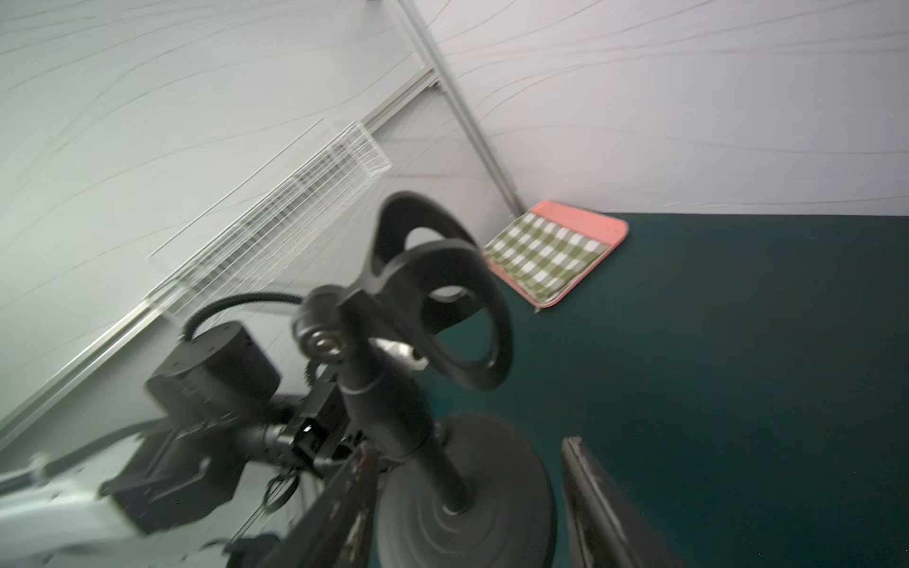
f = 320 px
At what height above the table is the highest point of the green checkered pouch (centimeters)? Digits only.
2.2
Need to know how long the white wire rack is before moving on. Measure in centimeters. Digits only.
44.3
